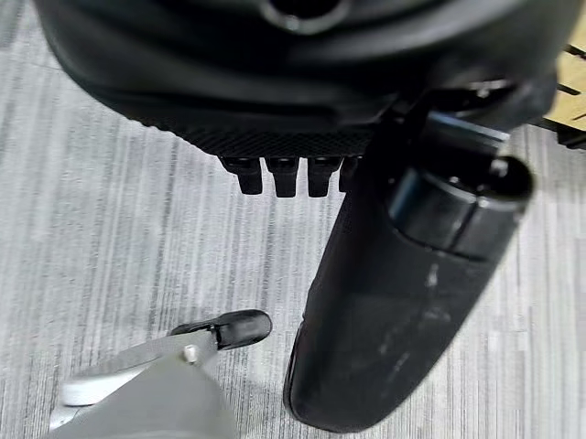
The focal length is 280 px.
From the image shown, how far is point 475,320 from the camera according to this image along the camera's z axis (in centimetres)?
73.7

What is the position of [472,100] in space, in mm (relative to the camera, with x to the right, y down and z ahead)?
(27, -21, 45)

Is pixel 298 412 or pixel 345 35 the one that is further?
pixel 298 412

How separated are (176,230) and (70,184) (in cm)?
20.3

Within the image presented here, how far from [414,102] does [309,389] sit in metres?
0.063

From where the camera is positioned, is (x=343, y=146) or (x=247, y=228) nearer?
(x=343, y=146)

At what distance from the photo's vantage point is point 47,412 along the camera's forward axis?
46.7 cm

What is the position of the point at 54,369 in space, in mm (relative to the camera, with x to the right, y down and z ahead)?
(-444, 243, 476)

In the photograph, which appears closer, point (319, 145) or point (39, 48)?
point (319, 145)

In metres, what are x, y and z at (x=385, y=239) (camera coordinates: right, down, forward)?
(0.013, 0.001, 0.045)

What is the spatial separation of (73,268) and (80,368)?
0.178 m

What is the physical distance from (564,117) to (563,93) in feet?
0.443

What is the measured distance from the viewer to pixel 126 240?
529mm

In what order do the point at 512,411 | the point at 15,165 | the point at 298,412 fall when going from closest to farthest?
the point at 298,412 → the point at 15,165 → the point at 512,411

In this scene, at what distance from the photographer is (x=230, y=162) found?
0.111m

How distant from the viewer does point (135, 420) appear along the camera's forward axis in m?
0.155

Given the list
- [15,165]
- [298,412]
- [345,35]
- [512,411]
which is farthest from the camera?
[512,411]

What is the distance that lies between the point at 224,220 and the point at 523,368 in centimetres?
88.6

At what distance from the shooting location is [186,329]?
53.3 cm

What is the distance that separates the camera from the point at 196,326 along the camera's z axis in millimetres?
527

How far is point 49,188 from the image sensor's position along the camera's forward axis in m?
0.503

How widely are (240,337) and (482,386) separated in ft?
2.125

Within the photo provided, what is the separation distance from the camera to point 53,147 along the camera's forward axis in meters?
0.512
